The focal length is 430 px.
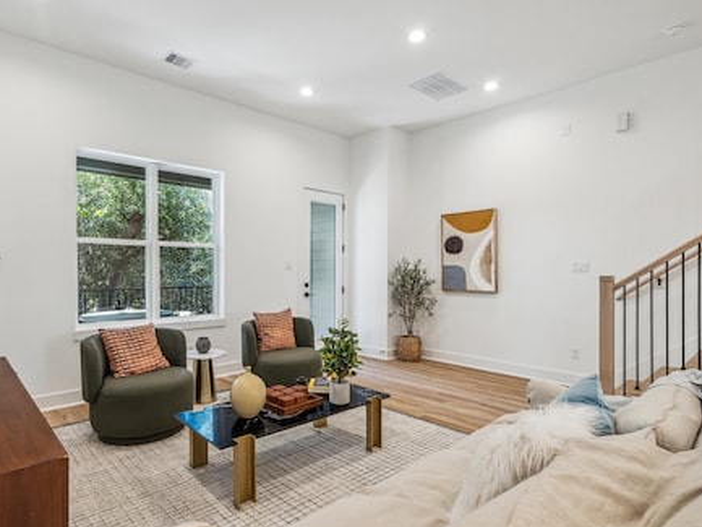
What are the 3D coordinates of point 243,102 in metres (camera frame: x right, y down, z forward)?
(-1.28, -1.89, 4.97)

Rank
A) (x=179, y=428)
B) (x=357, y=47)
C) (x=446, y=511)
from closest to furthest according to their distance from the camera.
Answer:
(x=446, y=511), (x=179, y=428), (x=357, y=47)

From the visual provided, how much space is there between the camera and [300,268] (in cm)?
570

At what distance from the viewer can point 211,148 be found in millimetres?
4731

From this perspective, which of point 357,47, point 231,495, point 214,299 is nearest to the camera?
point 231,495

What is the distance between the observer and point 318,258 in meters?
6.21

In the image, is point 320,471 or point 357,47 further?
point 357,47

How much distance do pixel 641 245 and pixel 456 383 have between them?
7.30 feet

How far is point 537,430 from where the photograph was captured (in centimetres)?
123

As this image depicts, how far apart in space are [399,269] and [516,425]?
4.75 meters

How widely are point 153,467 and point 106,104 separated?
3.25 m

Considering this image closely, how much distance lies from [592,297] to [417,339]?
206 cm

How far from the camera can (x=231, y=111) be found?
493cm

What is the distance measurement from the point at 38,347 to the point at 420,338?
4.41 meters

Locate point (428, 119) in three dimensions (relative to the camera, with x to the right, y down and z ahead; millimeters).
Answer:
(981, -1886, 5743)

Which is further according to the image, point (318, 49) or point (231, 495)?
point (318, 49)

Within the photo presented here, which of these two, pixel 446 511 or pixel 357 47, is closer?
pixel 446 511

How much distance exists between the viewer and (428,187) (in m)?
6.06

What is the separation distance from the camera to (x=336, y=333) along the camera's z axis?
2.92 metres

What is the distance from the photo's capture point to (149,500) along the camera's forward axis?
224 centimetres

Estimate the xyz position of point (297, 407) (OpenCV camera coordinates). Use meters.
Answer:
(-0.34, 0.88, 2.64)

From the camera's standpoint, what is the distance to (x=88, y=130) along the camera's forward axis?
12.4 ft

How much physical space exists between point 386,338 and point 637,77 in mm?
3910
